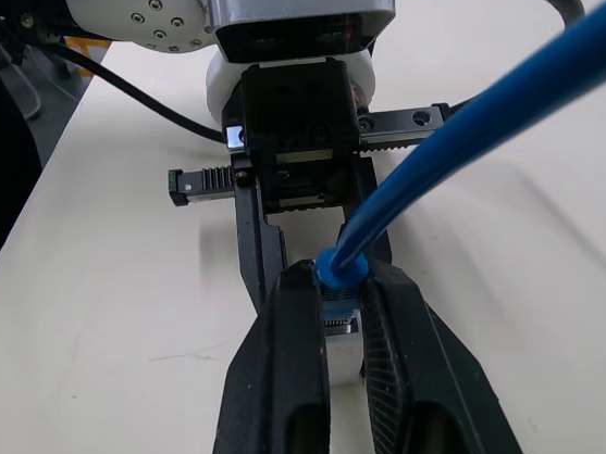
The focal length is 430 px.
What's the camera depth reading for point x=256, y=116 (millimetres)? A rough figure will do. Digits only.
134
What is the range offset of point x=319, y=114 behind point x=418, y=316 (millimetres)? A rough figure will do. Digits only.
64
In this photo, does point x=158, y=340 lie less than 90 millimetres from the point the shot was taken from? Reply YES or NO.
NO
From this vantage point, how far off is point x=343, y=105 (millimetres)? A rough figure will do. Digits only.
135
